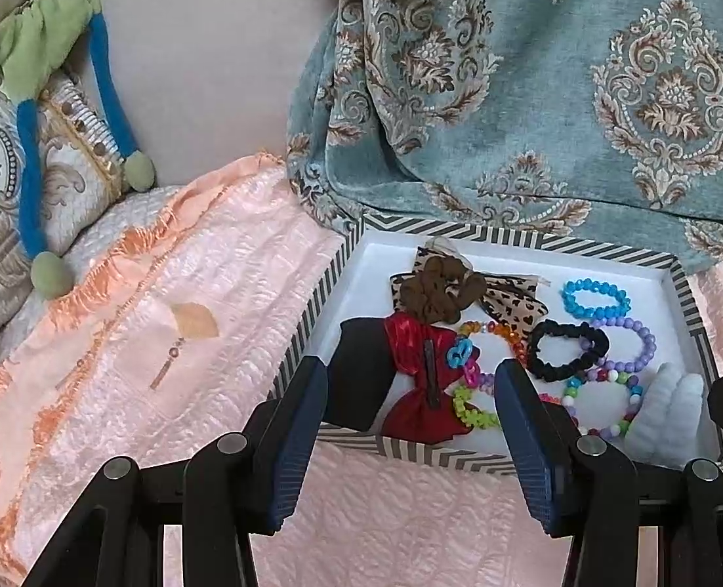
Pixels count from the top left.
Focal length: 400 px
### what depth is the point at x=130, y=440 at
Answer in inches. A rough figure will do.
11 inches

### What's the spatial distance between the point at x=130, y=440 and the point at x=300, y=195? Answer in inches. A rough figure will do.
13 inches

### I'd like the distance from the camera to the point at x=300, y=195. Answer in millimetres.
467 millimetres

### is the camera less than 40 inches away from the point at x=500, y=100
yes

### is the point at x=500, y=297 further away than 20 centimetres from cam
yes

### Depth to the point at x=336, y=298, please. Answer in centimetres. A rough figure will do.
36 centimetres

